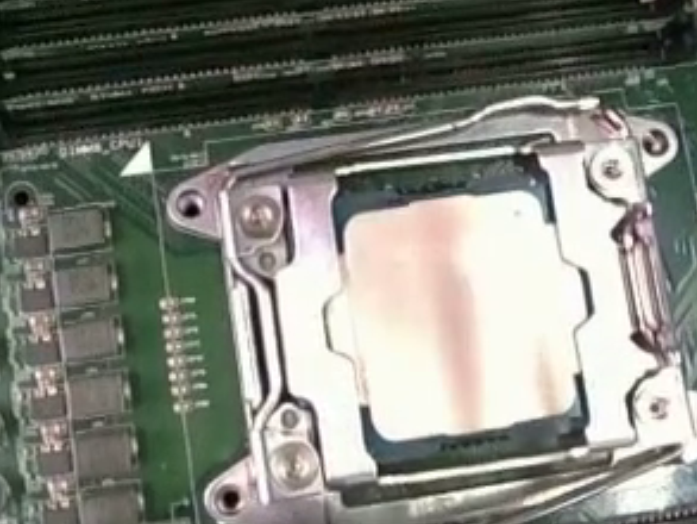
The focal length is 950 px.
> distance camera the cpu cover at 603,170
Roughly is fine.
Approx. 0.19 m
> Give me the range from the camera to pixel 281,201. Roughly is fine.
Approx. 0.18 m
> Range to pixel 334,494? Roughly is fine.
Approx. 0.18 m
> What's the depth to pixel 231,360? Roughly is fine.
Approx. 0.18 m
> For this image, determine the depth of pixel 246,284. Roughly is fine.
Approx. 0.18 m
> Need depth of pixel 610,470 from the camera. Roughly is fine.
Approx. 0.18 m
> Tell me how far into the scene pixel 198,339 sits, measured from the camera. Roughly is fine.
Approx. 0.18 m
